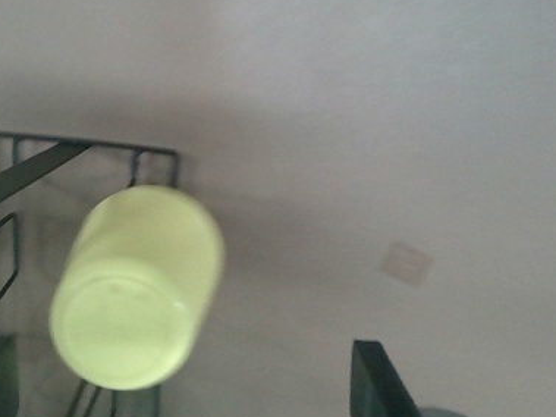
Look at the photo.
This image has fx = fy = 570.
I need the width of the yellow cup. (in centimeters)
5.8 centimetres

